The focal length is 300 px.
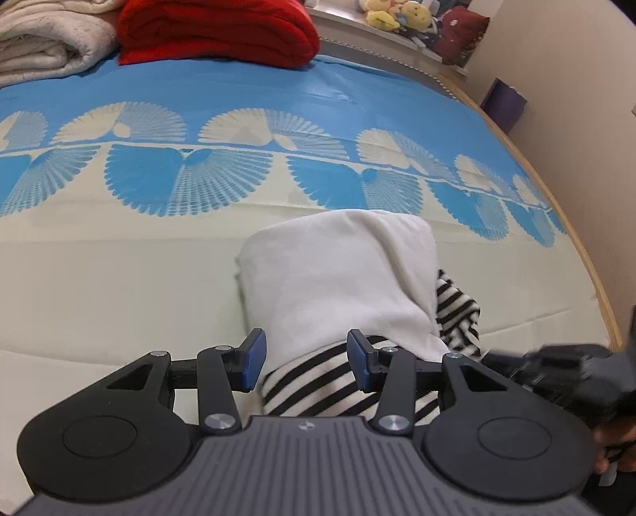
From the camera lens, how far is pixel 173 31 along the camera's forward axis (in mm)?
529

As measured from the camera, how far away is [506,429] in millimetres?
49

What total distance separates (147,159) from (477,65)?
1.655 m

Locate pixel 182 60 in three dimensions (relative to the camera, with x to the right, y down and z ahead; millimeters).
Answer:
(-357, -558, 606)

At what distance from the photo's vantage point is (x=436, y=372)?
0.090m

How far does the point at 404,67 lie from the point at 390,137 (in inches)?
33.28

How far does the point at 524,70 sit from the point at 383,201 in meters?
1.379

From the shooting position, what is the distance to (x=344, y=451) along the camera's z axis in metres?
0.051

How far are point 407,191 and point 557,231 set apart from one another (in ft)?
2.204

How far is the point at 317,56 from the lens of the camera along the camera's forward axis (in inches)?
32.72

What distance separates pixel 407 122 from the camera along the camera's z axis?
73.6 cm

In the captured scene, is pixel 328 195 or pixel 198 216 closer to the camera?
pixel 198 216

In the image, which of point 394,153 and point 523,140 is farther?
point 523,140

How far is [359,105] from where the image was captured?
0.700 m

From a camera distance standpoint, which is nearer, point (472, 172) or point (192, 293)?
point (192, 293)

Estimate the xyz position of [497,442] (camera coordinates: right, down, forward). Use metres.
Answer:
(0.040, 0.039, 0.046)

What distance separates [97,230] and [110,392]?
0.332m

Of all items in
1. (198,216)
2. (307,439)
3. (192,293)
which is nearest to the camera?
(307,439)

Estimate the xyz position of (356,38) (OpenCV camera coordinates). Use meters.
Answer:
(0.203, -1.036, 1.053)

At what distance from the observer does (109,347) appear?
0.238 meters

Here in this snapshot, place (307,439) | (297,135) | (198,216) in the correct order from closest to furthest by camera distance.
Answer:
1. (307,439)
2. (198,216)
3. (297,135)

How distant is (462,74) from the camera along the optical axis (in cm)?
121.5

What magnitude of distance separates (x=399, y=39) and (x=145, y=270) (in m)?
1.469
